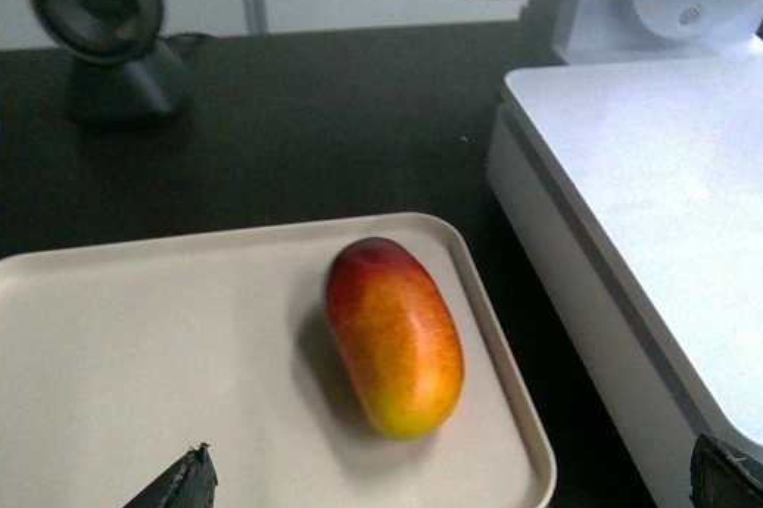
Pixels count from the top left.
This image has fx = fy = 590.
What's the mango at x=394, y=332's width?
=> 5.6 cm
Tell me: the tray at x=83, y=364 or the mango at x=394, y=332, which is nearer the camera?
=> the mango
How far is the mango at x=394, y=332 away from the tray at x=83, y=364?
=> 17.6 cm
